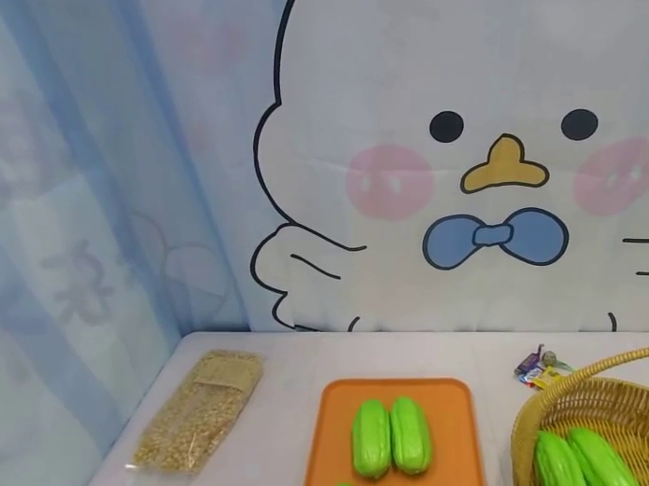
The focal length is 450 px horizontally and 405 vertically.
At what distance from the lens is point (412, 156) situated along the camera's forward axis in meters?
0.574

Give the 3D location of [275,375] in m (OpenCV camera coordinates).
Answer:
(-0.073, 0.220, 0.686)

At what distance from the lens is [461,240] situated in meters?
0.649

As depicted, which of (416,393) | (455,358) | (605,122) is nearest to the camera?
(605,122)

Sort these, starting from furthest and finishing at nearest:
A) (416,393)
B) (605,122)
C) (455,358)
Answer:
(455,358), (416,393), (605,122)

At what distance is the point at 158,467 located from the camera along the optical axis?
58.0 centimetres

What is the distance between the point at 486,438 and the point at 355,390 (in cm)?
20.1

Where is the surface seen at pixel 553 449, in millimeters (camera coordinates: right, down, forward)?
(267, 268, 474)

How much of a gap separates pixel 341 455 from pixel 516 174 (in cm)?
46.9

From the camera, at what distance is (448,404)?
0.605 meters

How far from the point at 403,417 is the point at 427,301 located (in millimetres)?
228

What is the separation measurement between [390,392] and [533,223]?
346 mm

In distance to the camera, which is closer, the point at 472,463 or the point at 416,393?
the point at 472,463

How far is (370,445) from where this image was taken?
529 mm

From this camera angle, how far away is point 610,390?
52.5 cm

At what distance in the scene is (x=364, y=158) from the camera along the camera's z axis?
0.584 metres

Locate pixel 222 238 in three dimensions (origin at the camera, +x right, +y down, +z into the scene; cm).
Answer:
(-14.3, -0.7, 69.6)

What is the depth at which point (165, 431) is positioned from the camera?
2.001ft

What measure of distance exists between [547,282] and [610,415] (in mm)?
233

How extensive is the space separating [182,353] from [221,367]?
10.1 centimetres

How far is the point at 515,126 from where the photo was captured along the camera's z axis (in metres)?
0.557

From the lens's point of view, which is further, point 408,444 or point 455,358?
point 455,358
